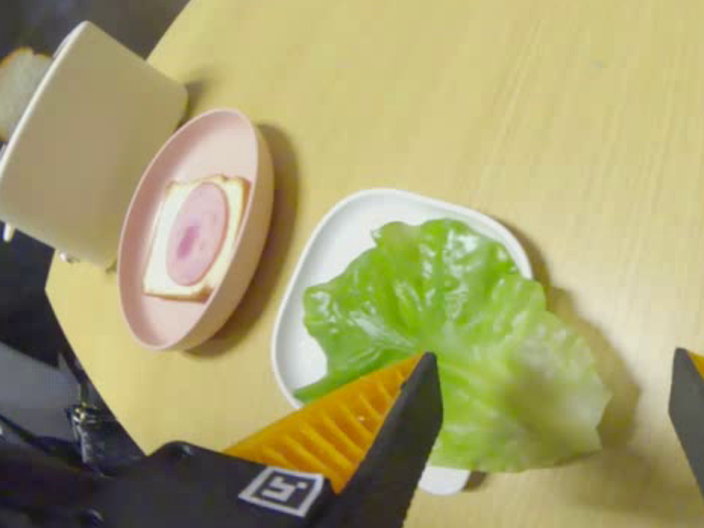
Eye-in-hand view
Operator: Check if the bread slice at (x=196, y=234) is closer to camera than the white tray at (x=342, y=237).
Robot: No
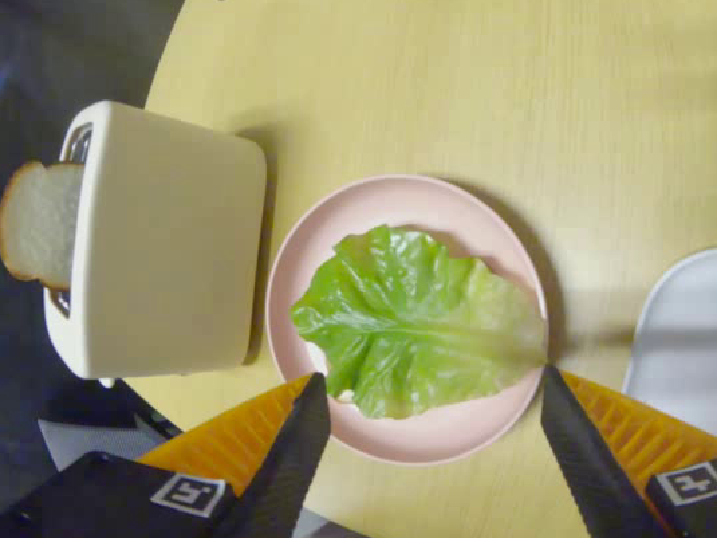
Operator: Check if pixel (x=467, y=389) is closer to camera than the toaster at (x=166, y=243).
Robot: Yes
